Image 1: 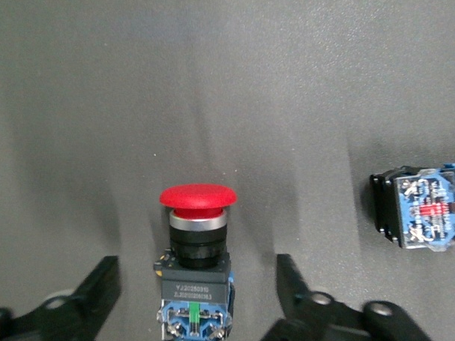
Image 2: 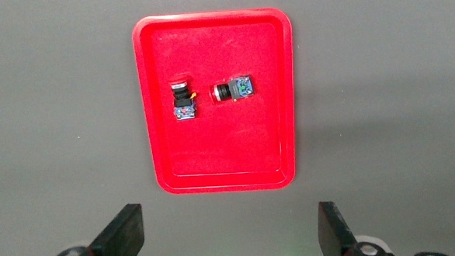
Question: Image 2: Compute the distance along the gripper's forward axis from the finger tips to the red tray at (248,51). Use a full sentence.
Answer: The fingertips would come level with the red tray at (248,51) after a forward move of 37.9 cm.

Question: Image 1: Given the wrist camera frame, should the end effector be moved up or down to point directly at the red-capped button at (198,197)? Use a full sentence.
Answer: Aiming the end effector at the red-capped button at (198,197) requires, in the camera image, a move up.

